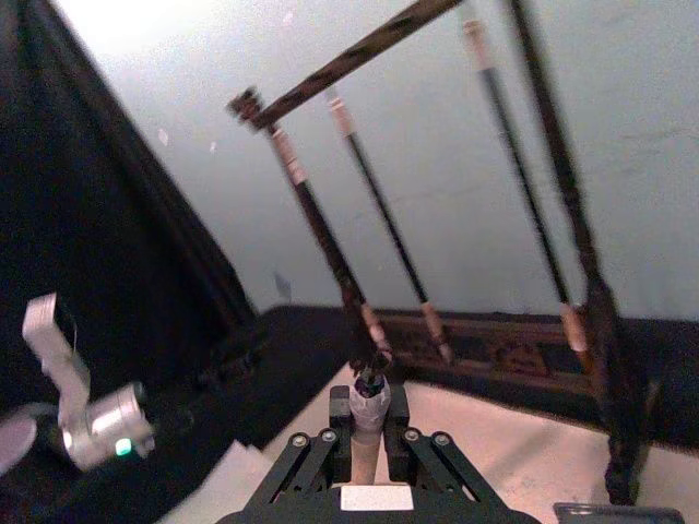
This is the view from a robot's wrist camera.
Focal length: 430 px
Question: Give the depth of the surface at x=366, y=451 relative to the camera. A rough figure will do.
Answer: Approx. 154 mm

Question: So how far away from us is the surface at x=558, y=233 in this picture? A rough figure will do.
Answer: Approx. 451 mm

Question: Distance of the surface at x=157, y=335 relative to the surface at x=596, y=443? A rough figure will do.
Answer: Approx. 929 mm

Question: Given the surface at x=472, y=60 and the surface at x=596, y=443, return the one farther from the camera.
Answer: The surface at x=472, y=60

